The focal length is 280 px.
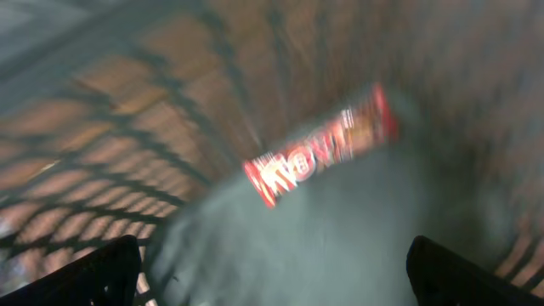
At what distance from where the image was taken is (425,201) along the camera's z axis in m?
0.299

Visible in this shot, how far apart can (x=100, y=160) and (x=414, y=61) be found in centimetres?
29.6

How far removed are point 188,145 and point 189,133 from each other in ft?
0.052

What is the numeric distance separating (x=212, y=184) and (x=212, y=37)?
7.59 inches

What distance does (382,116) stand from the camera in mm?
318

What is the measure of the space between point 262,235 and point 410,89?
0.236 meters

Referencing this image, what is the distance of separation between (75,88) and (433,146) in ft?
1.093

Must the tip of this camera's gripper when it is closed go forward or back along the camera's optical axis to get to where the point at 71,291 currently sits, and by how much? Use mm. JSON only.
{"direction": "back", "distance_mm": 30}

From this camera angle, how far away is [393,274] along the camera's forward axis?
0.926ft

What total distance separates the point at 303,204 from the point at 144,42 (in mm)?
231

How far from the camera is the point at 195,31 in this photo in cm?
13.6

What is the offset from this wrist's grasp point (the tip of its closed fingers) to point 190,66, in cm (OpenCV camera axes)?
(-4.5, -8.2, 5.8)

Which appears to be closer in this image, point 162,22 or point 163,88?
point 162,22

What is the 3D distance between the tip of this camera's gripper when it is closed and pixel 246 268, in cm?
22.3

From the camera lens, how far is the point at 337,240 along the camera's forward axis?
0.972ft

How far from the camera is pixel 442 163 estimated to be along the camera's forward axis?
309 millimetres

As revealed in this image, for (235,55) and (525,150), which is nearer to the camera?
(235,55)

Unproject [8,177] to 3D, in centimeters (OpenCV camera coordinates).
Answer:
(-13.7, 1.3, 14.1)

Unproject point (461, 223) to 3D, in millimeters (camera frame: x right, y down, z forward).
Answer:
(199, 75, 290)

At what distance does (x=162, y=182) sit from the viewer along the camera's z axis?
0.240 metres

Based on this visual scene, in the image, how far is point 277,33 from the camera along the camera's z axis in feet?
0.565

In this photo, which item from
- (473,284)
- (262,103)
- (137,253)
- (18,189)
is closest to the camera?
(473,284)

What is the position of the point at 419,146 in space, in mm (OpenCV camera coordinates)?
(167, -7, 315)

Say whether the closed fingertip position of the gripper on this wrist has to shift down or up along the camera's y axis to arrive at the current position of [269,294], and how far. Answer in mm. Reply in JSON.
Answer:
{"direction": "down", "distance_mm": 115}

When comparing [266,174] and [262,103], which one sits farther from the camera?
[266,174]

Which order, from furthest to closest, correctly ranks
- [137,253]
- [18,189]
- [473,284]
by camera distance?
[18,189], [137,253], [473,284]

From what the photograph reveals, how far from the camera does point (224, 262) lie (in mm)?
300
